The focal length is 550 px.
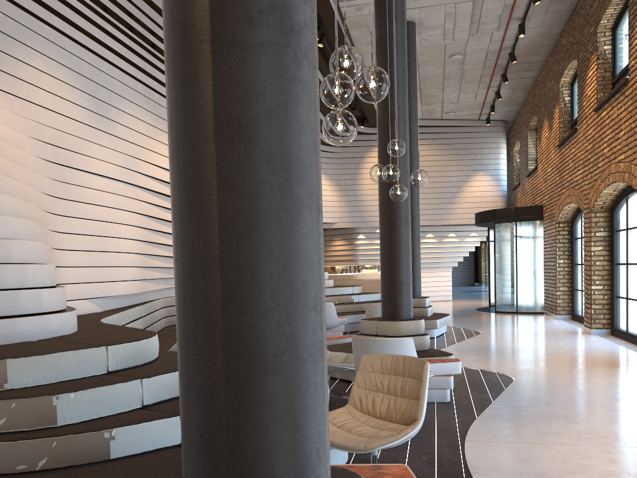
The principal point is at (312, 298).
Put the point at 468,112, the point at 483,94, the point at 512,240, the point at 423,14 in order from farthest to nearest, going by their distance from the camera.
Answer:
1. the point at 468,112
2. the point at 483,94
3. the point at 512,240
4. the point at 423,14

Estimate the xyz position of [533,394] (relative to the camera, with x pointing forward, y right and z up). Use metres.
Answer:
(5.54, 2.24, -0.97)

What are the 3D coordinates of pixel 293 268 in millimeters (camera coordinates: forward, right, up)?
(1243, -43, 68)

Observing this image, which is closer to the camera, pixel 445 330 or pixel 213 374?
pixel 213 374

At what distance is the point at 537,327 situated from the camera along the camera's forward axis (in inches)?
444

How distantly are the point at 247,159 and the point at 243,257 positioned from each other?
0.21m

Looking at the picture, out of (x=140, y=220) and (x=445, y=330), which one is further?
(x=445, y=330)

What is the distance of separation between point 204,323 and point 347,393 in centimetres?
471

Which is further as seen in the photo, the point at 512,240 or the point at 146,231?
the point at 512,240

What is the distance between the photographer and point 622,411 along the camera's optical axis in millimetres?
4826

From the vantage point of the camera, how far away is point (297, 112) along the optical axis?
1.24 metres

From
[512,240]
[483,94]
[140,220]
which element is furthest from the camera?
[483,94]

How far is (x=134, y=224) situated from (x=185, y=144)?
6.43 meters

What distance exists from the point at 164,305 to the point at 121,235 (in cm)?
302

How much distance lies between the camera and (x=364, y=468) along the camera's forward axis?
2.65 metres

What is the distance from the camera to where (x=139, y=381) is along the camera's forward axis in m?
3.19

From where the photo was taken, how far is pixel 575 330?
10.5 metres

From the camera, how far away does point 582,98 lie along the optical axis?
10075mm

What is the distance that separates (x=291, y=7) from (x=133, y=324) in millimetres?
6350

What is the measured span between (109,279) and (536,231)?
11096 millimetres

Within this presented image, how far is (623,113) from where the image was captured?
26.1 ft

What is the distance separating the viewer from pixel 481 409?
5062mm

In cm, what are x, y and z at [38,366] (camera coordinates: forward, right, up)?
(303, -151, -38)
